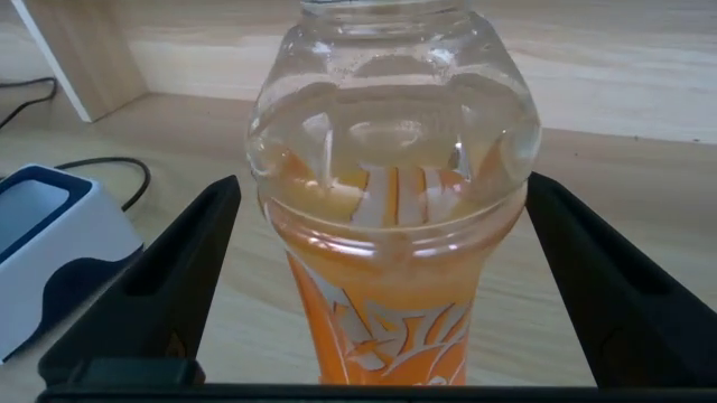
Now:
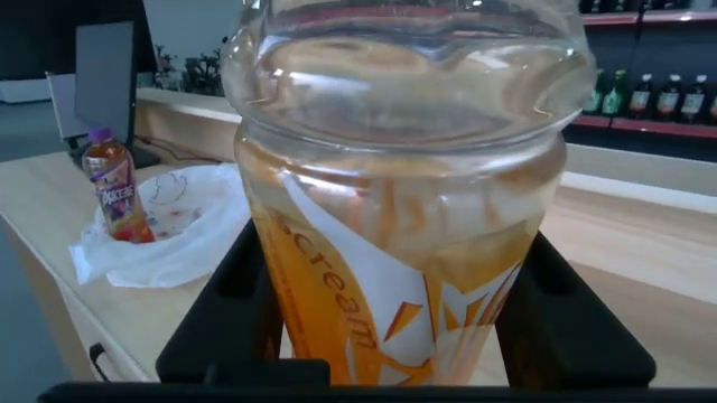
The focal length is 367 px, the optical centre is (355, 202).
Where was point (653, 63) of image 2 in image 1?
out of view
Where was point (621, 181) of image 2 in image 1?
out of view
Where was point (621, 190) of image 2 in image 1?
out of view
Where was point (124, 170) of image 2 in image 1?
out of view
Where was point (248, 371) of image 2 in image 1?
on the gripper
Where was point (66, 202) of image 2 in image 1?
out of view
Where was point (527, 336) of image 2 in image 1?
on the gripper
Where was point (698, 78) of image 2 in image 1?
out of view
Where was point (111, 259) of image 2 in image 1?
out of view
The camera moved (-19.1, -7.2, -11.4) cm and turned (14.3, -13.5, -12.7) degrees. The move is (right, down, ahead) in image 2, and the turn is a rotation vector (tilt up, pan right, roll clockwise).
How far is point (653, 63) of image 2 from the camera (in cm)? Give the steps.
Same point in image 1: out of view, so can't triangulate
Estimated depth ≈ 158.9 cm
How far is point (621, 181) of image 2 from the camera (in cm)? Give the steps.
Same point in image 1: out of view, so can't triangulate
Estimated depth ≈ 41.6 cm
